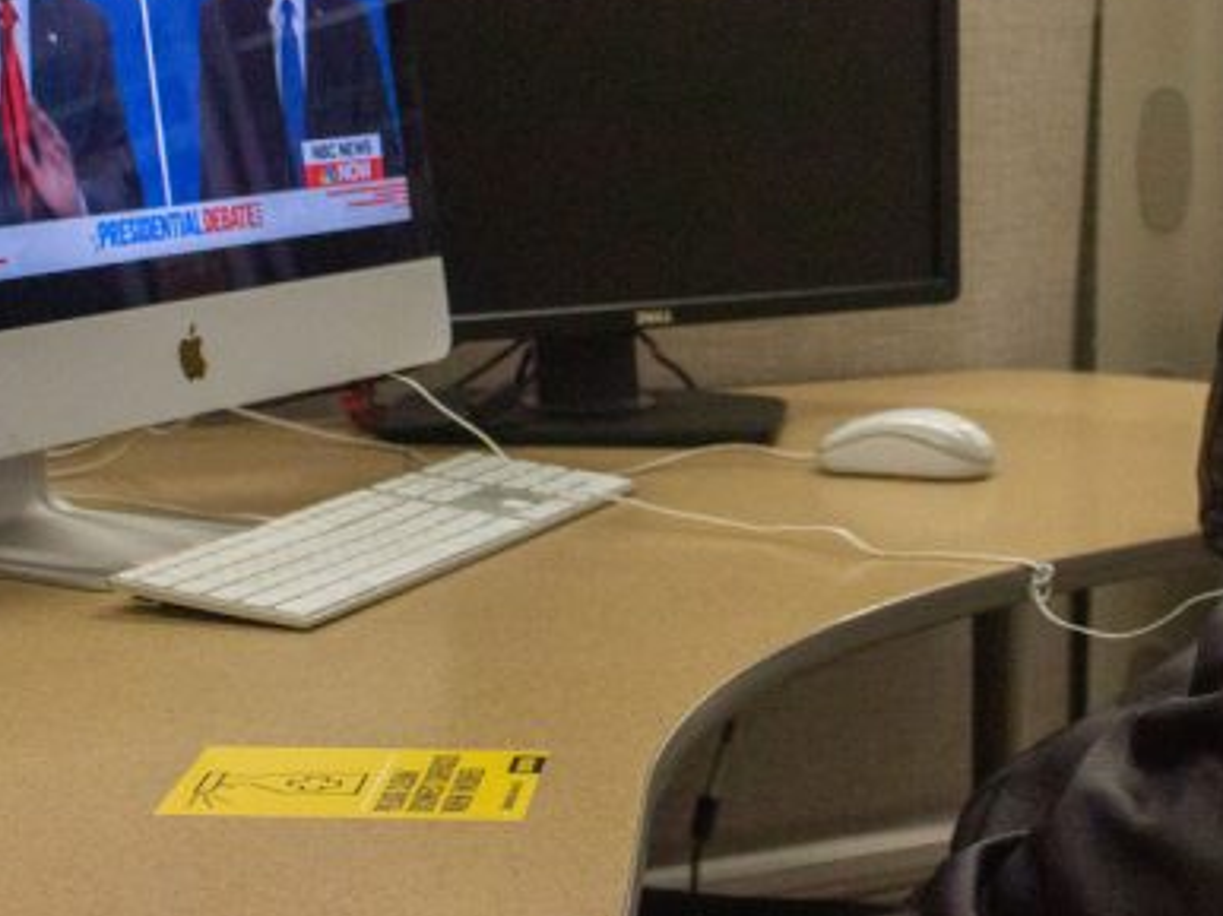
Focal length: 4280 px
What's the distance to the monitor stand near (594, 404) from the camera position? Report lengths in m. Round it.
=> 2.6 meters
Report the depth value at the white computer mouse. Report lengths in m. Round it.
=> 2.4 meters
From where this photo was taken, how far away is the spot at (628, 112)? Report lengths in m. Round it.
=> 2.6 meters
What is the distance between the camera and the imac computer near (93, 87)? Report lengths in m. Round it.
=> 2.2 meters
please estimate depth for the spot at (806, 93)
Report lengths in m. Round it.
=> 2.6 meters
